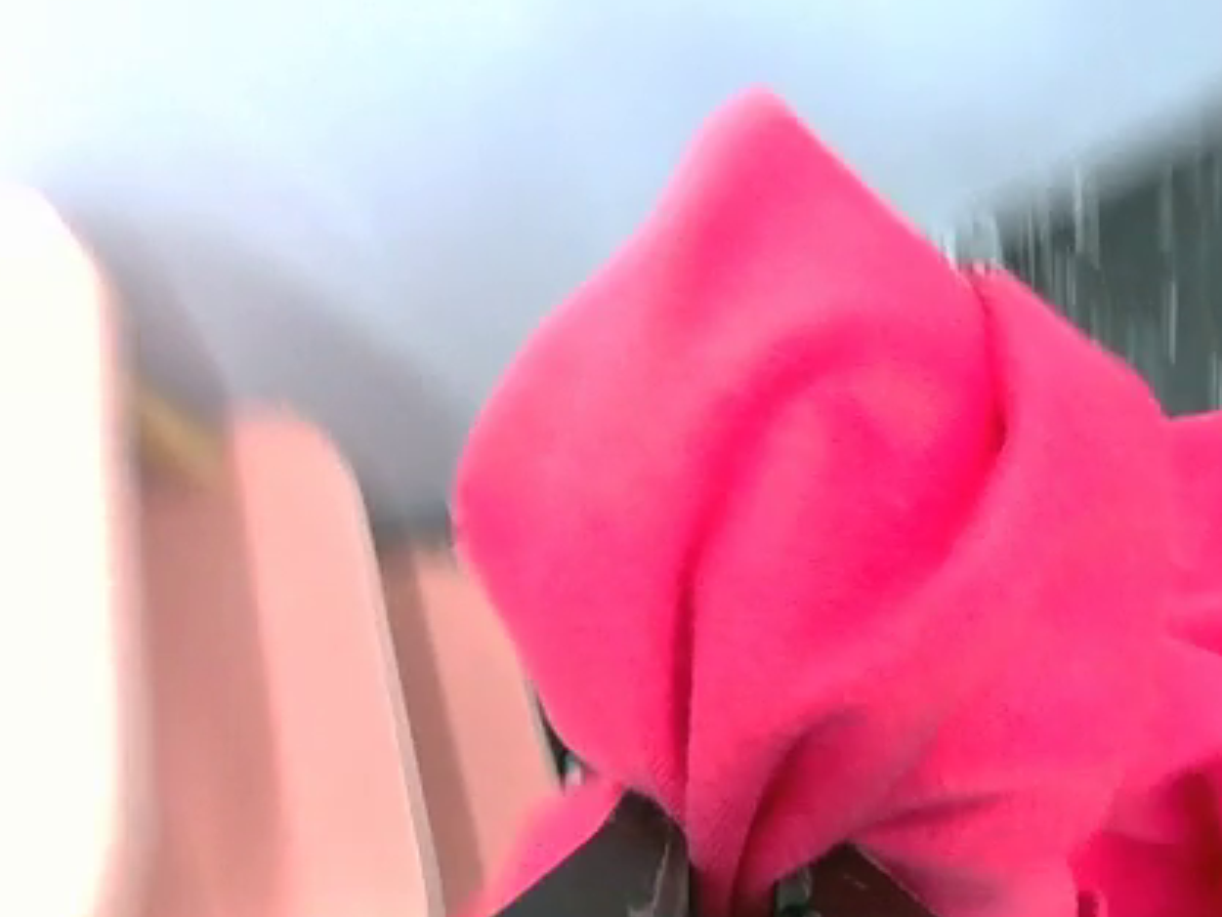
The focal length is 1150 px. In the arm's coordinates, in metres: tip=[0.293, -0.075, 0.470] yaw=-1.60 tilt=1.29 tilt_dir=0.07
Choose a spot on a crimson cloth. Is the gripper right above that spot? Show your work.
Crimson cloth: pixel (819, 566)
Spot straight below the gripper: (739, 768)
Offset right in the picture ≈ 0.024 m
Offset up in the picture ≈ 0.005 m
Picture right, in the arm's axes = (cos(yaw), sin(yaw)) = (cos(-1.60), sin(-1.60)) = (-0.029, -1.000)
Picture up, in the arm's axes = (-sin(yaw), cos(yaw)) = (1.000, -0.029)
Move = offset right × picture right + offset up × picture up = 0.024 × (-0.029, -1.000) + 0.005 × (1.000, -0.029) = (0.004, -0.024) m
New position = tip + move = (0.293, -0.075) + (0.004, -0.024) = (0.297, -0.099) m
Length of the move = √(0.004² + (-0.024)²) = 0.024 m
Lined up (within 0.02 m)? 0.024 ≥ 0.02, so no
